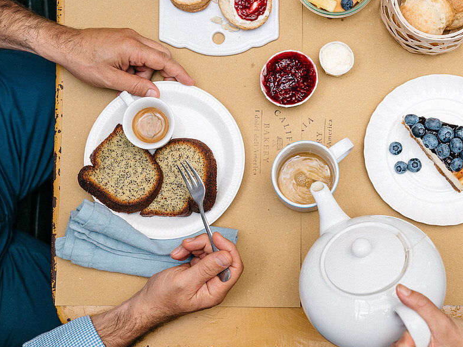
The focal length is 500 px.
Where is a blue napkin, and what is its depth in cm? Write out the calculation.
Position in the image: (117, 243)
Endpoints: (57, 238), (236, 242)
Span in pixels = √((236 − 57)² + (242 − 238)²) = 179 px
Real span ≈ 26.1 cm
Distance from the camera = focal length × real span / span in pixels = 500 × 26.1 / 179 = 72.9 cm
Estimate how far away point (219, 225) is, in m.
0.746
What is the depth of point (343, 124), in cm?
75.1
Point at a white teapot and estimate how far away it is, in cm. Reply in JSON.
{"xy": [367, 278], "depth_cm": 55.6}
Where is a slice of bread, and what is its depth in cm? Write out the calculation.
Position in the image: (122, 174)
Endpoints: (94, 150), (151, 201)
Span in pixels = √((151 − 94)² + (201 − 150)²) = 76 px
Real span ≈ 11.2 cm
Distance from the camera = focal length × real span / span in pixels = 500 × 11.2 / 76 = 73.7 cm
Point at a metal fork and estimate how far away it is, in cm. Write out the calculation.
Position in the image: (198, 199)
Endpoints: (185, 160), (227, 280)
Span in pixels = √((227 − 185)² + (280 − 160)²) = 127 px
Real span ≈ 18.0 cm
Distance from the camera = focal length × real span / span in pixels = 500 × 18.0 / 127 = 70.9 cm
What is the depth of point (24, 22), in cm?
76.6
